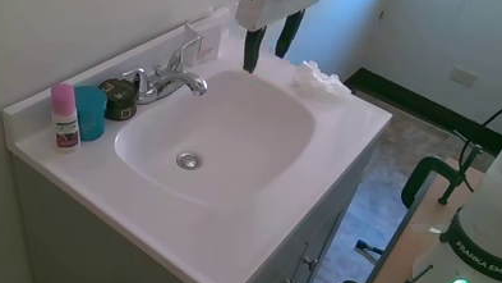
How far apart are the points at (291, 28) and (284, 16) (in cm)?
7.0
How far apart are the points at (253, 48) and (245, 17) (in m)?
0.079
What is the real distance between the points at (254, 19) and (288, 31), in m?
0.151
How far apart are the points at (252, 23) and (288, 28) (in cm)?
14.9
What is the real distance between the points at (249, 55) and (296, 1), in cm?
11.1
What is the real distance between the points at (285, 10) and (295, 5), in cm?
2.7
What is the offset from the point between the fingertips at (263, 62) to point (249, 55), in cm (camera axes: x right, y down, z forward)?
-2.9, 0.0, -5.4
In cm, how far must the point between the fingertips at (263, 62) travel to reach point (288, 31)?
6.6
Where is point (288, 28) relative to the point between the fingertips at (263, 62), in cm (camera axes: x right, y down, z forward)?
4.0, -5.4, -1.5
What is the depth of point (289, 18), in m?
0.846
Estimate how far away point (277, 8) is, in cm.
75.6
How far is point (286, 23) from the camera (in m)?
0.854
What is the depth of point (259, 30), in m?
0.769
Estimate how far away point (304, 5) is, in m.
0.817
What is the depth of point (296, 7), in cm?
80.0
